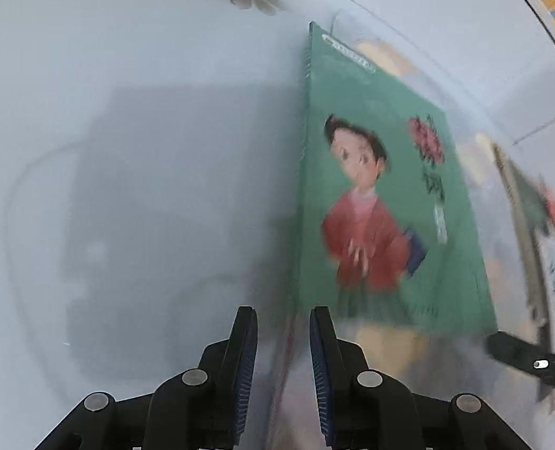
Which is closer to the camera if you compare the white table located at column 48, row 145 and the green book located at column 387, row 208? Reply in plain English.
Comparing the white table located at column 48, row 145 with the green book located at column 387, row 208, the nearer to the camera is the white table.
what's the gap in depth from pixel column 209, row 2 to pixel column 463, row 143
A rough figure will do. Reply in plain English.
Pixel column 463, row 143 is more remote from the camera than pixel column 209, row 2 by 0.10 m.
which of pixel column 371, row 270 and pixel column 383, row 185 does the camera see from farther away
Reply in plain English.
Comparing how far pixel column 371, row 270 and pixel column 383, row 185 are from the camera, the farther is pixel column 383, row 185.
Work out how far pixel column 273, row 99 is from the camera's viewpoint. A rough figure will do. Reply in plain English.
Seen from the camera, pixel column 273, row 99 lies at a depth of 0.19 m.
Which is further into the scene, pixel column 523, row 380 or pixel column 536, row 319? Reply in plain English.
In this photo, of pixel column 523, row 380 and pixel column 536, row 319, the more distant one is pixel column 536, row 319.
What is the true 3D distance from the green book located at column 387, row 208 to the white table located at column 48, row 145? A rough figure will do. Reply in plain English.
A string stretched from the green book located at column 387, row 208 to the white table located at column 48, row 145 would measure 0.18 m.
